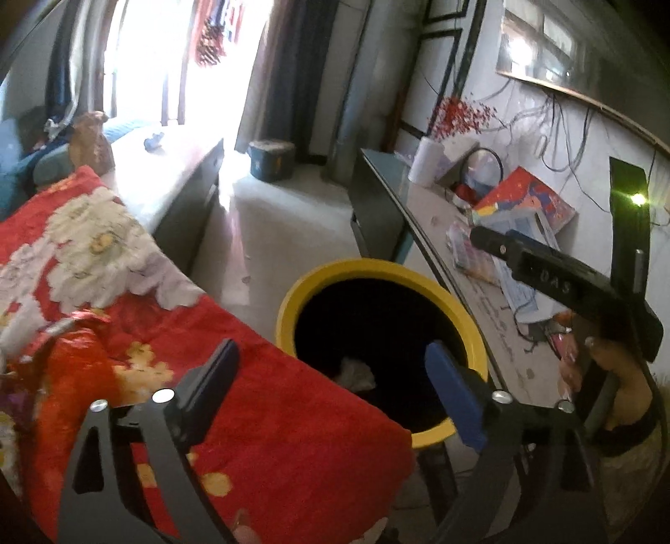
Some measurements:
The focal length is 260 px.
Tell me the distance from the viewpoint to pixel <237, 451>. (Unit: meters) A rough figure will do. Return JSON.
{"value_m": 0.12}
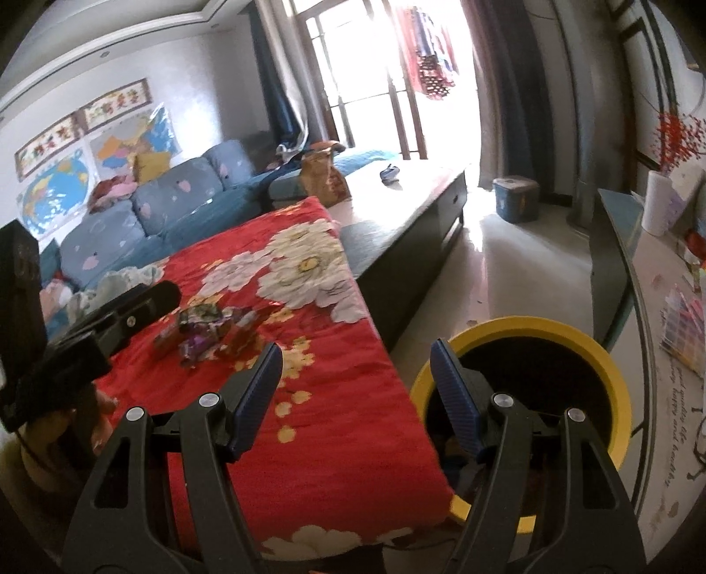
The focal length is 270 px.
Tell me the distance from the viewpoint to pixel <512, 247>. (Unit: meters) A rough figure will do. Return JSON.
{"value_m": 1.33}
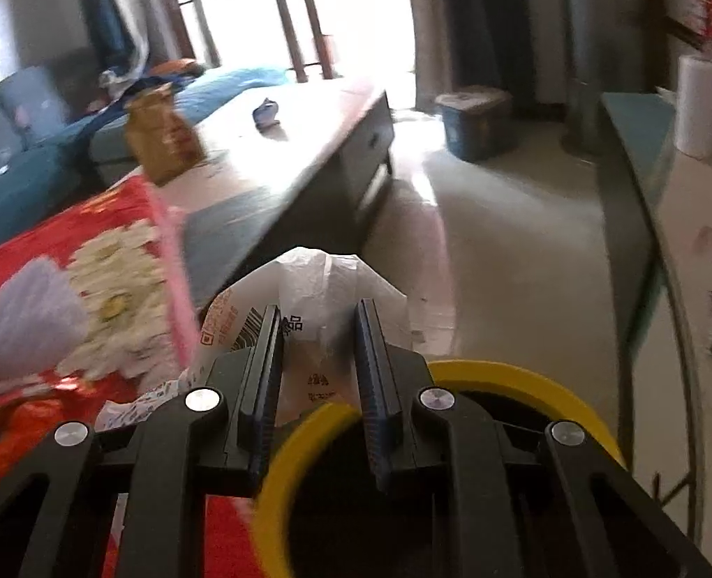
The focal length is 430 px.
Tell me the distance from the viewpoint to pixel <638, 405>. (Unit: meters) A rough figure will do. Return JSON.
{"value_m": 0.58}
